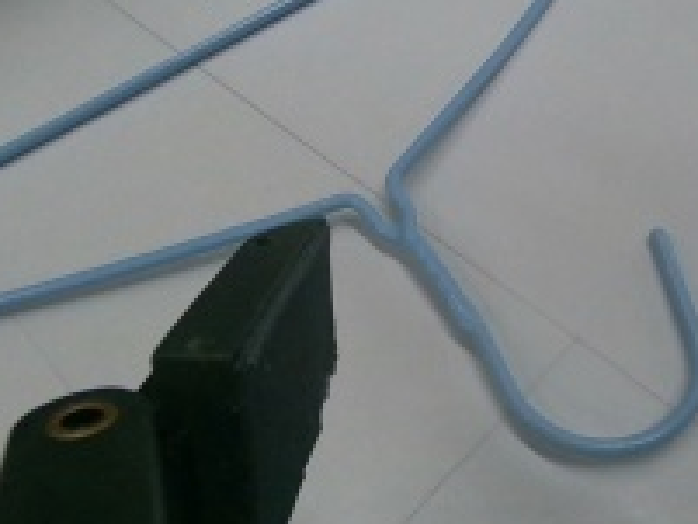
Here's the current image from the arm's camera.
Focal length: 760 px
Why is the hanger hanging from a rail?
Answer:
It isn't; it's lying on a flat surface.
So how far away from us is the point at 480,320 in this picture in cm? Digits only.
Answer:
18.4
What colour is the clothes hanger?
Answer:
The hanger is light blue.
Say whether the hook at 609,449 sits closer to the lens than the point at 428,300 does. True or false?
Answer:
True
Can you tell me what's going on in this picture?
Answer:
A dark gripper finger reaches in over a wire clothes hanger lying on a pale surface marked with thin lines.
